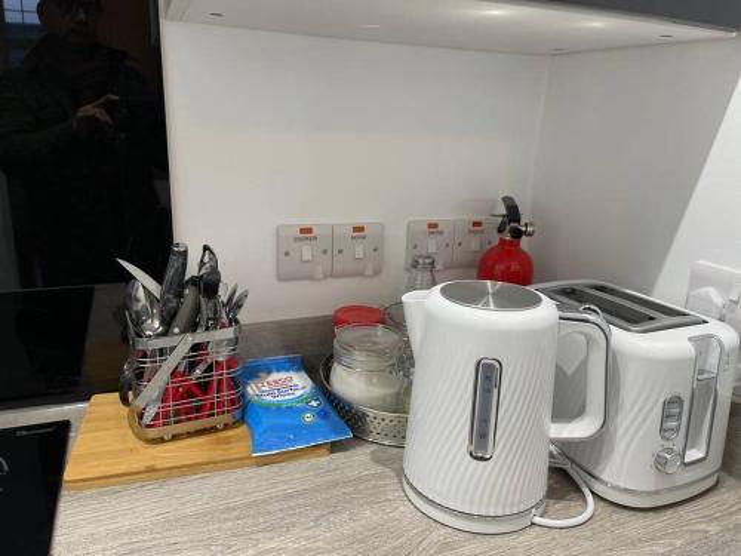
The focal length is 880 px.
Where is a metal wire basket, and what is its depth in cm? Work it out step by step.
Pixel: (184, 384)
Edges: (129, 411), (237, 358)
Apparent span = √((237 - 129)² + (411 - 358)²) = 120 px
Real span ≈ 13.3 cm
Depth = focal length · real span / apparent span = 880 · 13.3 / 120 = 97.5 cm
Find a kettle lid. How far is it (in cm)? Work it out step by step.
Pixel: (491, 295)
Edges: (440, 291), (541, 300)
Apparent span = √((541 - 440)² + (300 - 291)²) = 101 px
Real span ≈ 10.0 cm
Depth = focal length · real span / apparent span = 880 · 10.0 / 101 = 87.1 cm
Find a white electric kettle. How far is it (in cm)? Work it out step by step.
Pixel: (491, 402)
Edges: (470, 530), (512, 286)
Apparent span = √((512 - 470)² + (530 - 286)²) = 248 px
Real span ≈ 24.0 cm
Depth = focal length · real span / apparent span = 880 · 24.0 / 248 = 85.2 cm
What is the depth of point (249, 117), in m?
1.08
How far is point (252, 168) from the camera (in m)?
1.09
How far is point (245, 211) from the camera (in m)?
1.10
